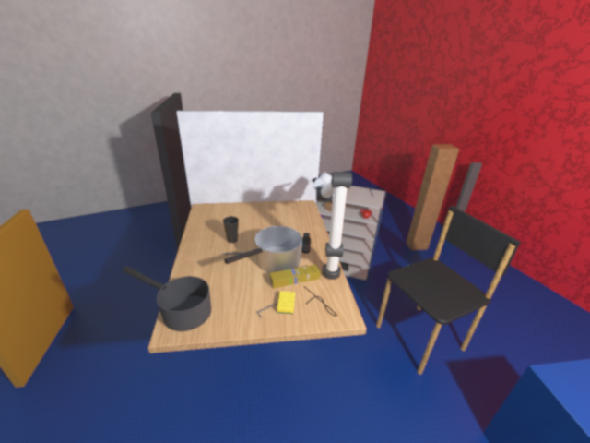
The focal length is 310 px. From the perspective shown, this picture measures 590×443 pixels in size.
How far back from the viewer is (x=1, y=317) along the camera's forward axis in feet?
5.171

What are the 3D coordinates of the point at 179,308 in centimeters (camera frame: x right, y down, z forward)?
(-41.2, 31.1, 111.6)

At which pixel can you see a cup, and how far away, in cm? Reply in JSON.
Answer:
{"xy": [231, 228], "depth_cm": 142.5}

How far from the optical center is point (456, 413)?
1.672 meters

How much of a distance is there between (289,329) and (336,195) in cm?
49.4

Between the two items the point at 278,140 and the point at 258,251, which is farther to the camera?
the point at 278,140

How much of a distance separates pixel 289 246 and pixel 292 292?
0.303 metres

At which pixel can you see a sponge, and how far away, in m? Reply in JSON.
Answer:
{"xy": [286, 302], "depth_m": 1.134}

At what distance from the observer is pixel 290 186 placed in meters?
1.827

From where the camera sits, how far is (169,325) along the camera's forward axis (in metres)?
1.032

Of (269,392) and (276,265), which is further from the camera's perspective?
(269,392)

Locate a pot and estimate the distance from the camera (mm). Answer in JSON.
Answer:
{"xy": [275, 244], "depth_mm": 1450}

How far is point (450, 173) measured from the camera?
256.8cm

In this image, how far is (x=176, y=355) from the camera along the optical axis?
1.908 meters

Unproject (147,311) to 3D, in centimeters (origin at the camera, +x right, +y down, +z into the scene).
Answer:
(-103.8, 63.1, 219.7)

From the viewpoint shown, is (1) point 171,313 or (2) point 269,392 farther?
(2) point 269,392

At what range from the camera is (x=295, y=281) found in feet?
4.088

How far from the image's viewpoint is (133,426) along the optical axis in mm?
1561

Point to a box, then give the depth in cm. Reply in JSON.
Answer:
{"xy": [294, 276], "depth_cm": 123.3}

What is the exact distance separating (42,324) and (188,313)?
1.501 m

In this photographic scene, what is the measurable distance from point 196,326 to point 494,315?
219.8cm
